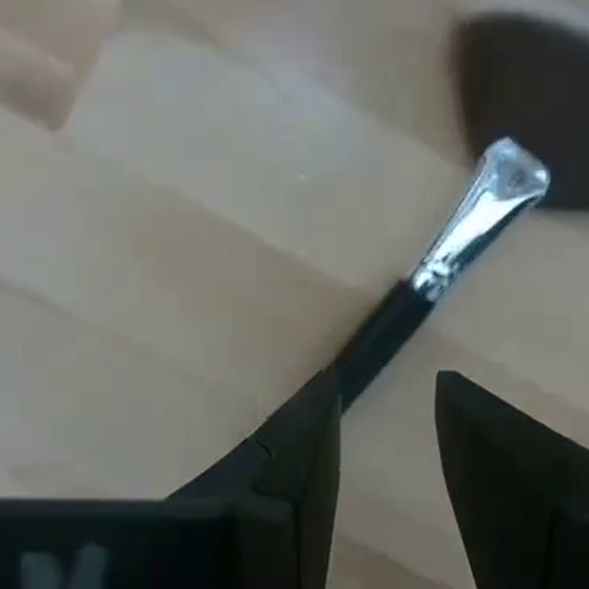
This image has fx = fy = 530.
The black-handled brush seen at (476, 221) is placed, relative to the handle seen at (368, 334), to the right in this shot.
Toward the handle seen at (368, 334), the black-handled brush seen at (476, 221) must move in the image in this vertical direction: down.
